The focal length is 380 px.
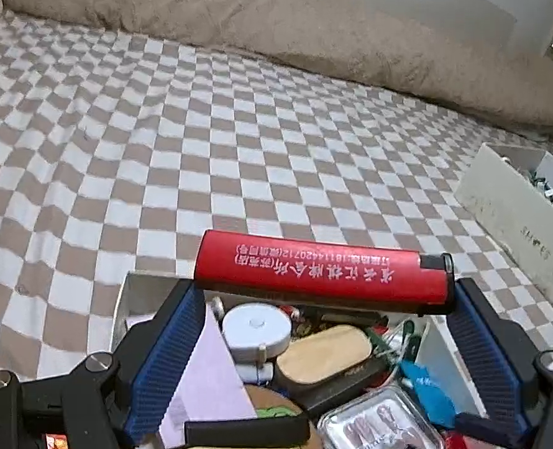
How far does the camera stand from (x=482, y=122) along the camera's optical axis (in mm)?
1017

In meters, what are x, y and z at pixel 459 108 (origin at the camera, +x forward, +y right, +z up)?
(0.979, 0.528, 0.332)

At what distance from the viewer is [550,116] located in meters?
0.991

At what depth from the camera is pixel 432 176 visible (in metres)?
0.660

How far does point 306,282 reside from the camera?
103mm

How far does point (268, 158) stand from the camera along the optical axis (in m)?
0.546

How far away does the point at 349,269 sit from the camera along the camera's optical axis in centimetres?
10.4

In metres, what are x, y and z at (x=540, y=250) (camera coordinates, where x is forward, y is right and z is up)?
(0.474, 0.391, -0.049)

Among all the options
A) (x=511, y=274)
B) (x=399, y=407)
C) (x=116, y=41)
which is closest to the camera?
(x=399, y=407)

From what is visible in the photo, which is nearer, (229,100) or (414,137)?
(229,100)

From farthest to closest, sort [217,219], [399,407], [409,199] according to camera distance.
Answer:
[409,199]
[217,219]
[399,407]

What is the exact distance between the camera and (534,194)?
476 mm

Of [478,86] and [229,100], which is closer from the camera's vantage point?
[229,100]

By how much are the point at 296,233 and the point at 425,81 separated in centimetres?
72.3

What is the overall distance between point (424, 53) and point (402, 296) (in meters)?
0.992

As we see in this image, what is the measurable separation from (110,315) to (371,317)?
223 mm

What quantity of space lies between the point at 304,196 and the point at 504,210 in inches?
12.88

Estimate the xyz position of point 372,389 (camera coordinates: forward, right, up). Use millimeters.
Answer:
(267, 69, -127)

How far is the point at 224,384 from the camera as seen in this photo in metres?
0.231

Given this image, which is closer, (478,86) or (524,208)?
(524,208)

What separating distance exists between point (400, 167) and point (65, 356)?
0.588 m

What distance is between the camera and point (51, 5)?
2.170ft

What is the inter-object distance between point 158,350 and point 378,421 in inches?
8.66
